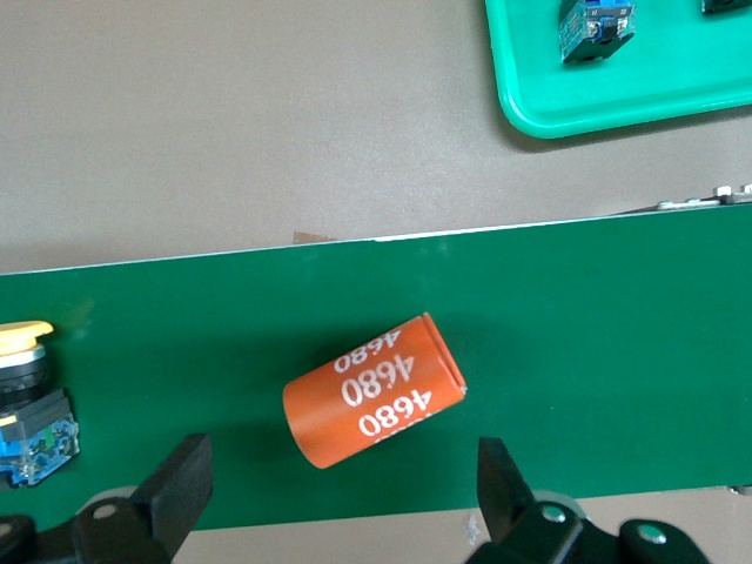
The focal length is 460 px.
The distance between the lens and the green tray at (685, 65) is 29.3 cm.
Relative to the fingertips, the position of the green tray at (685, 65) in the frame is higher.
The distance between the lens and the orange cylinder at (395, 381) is 18.5 cm.
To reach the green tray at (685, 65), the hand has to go right.
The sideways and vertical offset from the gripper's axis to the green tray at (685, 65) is 21.2 cm to the right and 18.6 cm up.
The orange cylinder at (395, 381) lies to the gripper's right.
